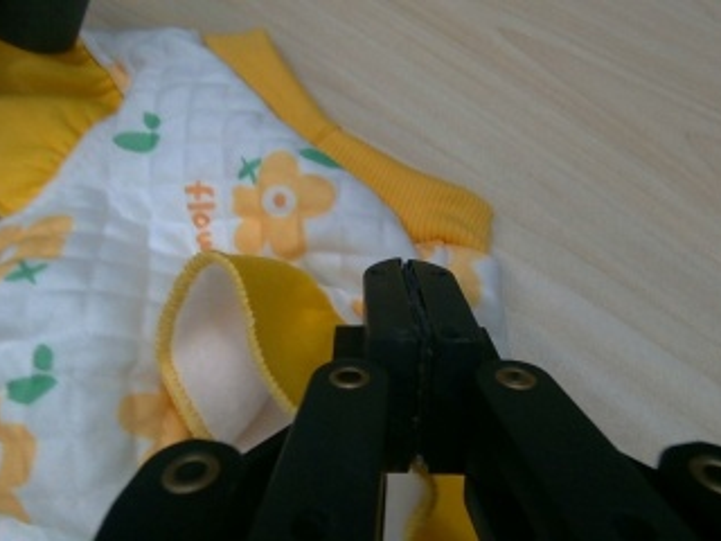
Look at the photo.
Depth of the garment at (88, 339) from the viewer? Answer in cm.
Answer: Its depth is about 11 centimeters.
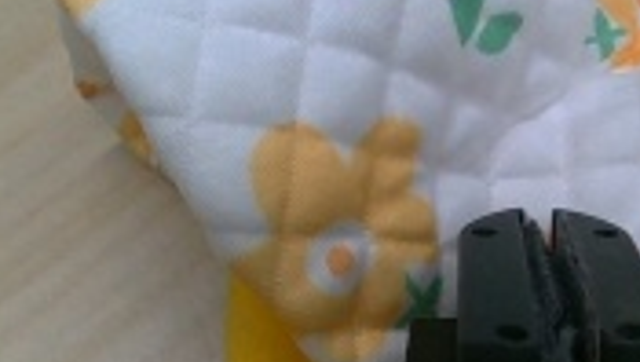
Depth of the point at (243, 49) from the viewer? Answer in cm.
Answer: Its depth is about 9 centimeters.
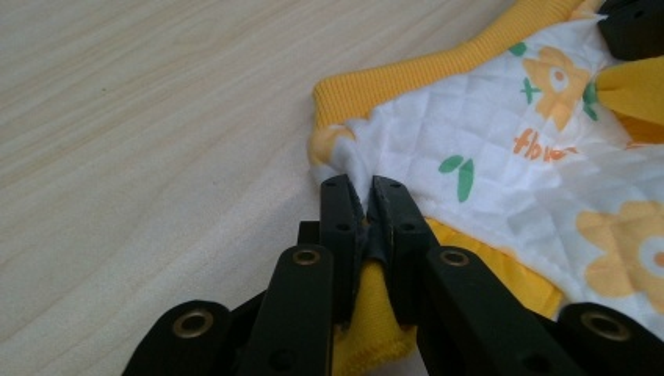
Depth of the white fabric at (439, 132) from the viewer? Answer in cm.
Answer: Its depth is about 10 centimeters.
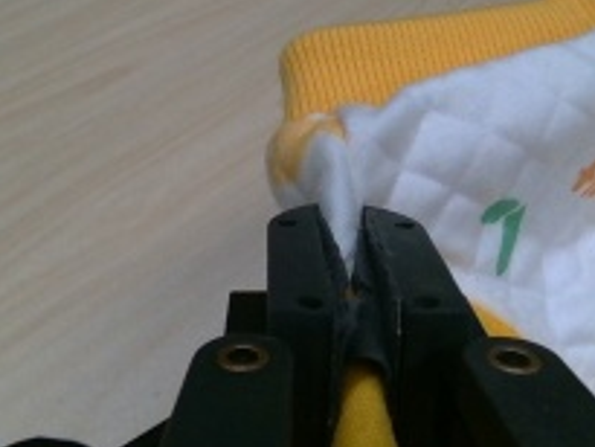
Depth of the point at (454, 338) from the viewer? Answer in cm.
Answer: Its depth is about 7 centimeters.
